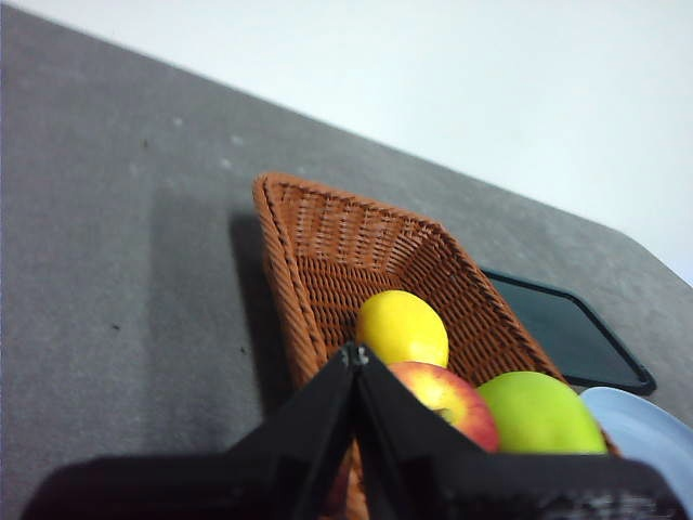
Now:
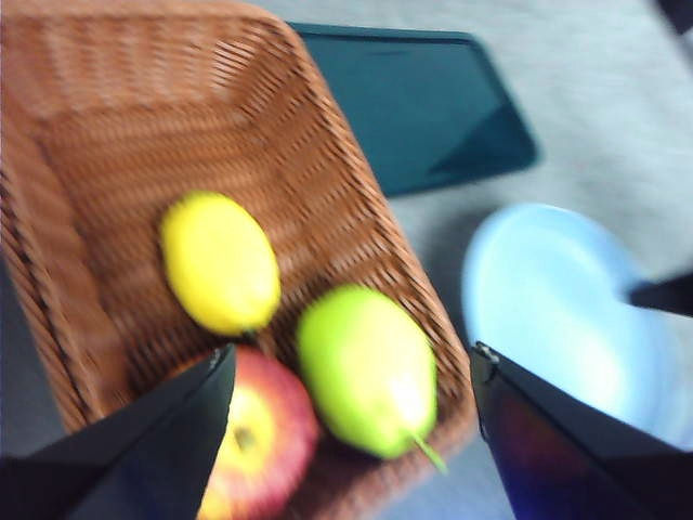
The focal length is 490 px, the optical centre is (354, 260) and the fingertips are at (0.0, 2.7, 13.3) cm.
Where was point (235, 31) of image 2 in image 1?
[412, 229]
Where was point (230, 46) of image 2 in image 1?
[406, 238]
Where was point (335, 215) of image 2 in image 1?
[480, 343]
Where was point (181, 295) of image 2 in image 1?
[374, 341]
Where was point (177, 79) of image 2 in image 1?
[367, 253]
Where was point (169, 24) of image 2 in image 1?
[373, 215]
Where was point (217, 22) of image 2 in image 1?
[402, 221]
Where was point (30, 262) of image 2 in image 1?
[295, 285]
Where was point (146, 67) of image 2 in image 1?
[352, 239]
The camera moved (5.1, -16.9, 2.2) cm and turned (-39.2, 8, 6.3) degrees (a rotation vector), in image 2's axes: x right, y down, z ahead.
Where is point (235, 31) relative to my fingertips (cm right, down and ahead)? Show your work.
Match in image 1: (412, 229)
Lens distortion: small
Corrected for the turn = (412, 229) rotated by (39.2, -8, -6.3) degrees = (320, -197)
Disparity in y = -197 − 31 = -228 px
Pixels from centre = -197 − 260 = -457 px
Depth = (focal length × move down − pixels from centre × move ahead) / disparity = (490 × (-16.9) − (-457) × 2.2) / (-228) = (-8281 − (-1005.4)) / (-228) = -7275.6 / (-228) = 31.9 cm
Right of the camera = (x − centre x) × depth / focal length = (235 − 354) × 31.9 / 490 = -7.7 cm
Down from the camera = (y − centre y) × depth / focal length = (31 − 260) × 31.9 / 490 = -14.9 cm
From the fingertips = (right, down, depth) − fingertips = (-7.7, -14.9, 31.9) − (0.0, 2.7, 13.3) = (-7.7, -17.6, 18.6) cm
Would closing now pinch that exact spot? no
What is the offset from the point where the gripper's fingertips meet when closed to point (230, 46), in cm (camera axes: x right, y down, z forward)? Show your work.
Match in image 1: (406, 238)
Lens distortion: small
Corrected for the turn = (406, 238) rotated by (39.2, -8, -6.3) degrees = (313, -180)
Disparity in y = -180 − 46 = -226 px
Pixels from centre = -180 − 260 = -440 px
Depth = (focal length × move down − pixels from centre × move ahead) / disparity = (490 × (-16.9) − (-440) × 2.2) / (-226) = (-8281 − (-968)) / (-226) = -7313 / (-226) = 32.4 cm
Right of the camera = (x − centre x) × depth / focal length = (230 − 354) × 32.4 / 490 = -8.2 cm
Down from the camera = (y − centre y) × depth / focal length = (46 − 260) × 32.4 / 490 = -14.2 cm
From the fingertips = (right, down, depth) − fingertips = (-8.2, -14.2, 32.4) − (0.0, 2.7, 13.3) = (-8.2, -16.9, 19.1) cm
Would closing now pinch that exact spot? no
